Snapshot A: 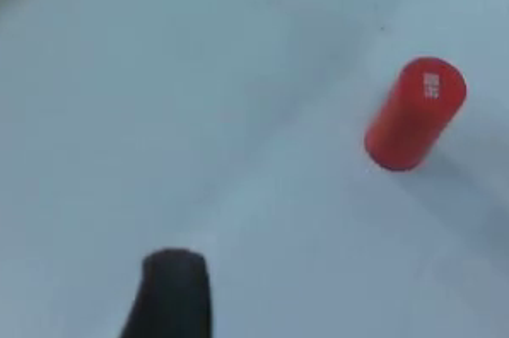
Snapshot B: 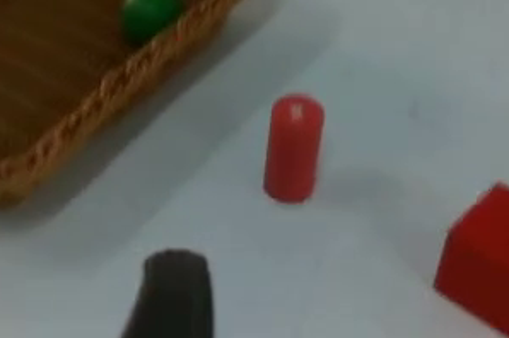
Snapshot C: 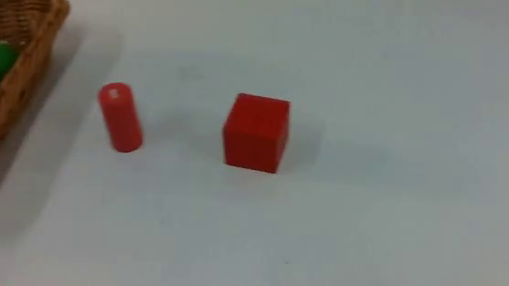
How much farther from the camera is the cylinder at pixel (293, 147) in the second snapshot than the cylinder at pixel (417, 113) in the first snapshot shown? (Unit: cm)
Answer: 11.6 cm
